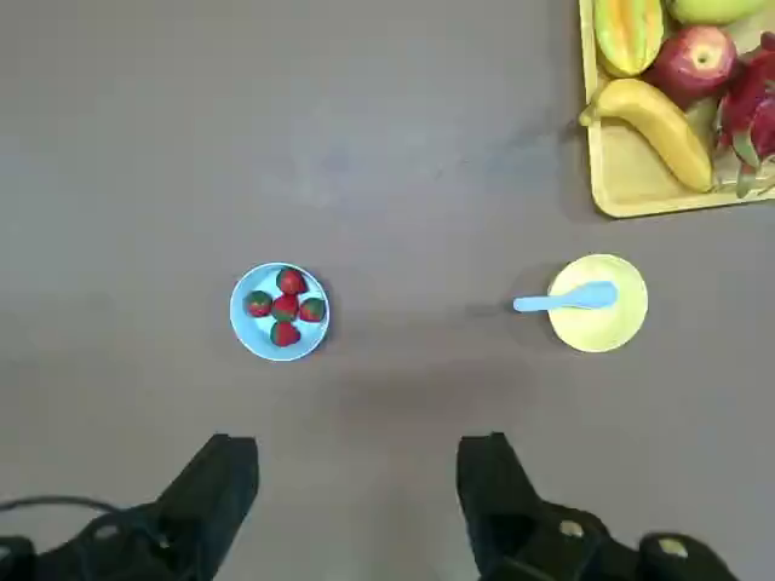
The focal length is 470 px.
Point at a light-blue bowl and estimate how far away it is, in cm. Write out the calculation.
Position in the image: (239, 317)
Edges: (229, 312), (331, 312)
Size in the image = 331 - 229 = 102 px
Real size ≈ 12.2 cm
Depth = focal length · real size / size in the image = 470 · 12.2 / 102 = 56.2 cm
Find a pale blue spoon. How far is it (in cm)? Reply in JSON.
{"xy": [563, 299], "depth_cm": 55.9}
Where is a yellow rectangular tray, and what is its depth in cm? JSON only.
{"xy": [602, 170], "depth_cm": 55.2}
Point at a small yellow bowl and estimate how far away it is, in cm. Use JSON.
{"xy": [612, 328], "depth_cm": 57.9}
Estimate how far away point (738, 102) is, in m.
0.500
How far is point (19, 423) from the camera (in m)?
0.634
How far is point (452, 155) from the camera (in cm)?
58.0
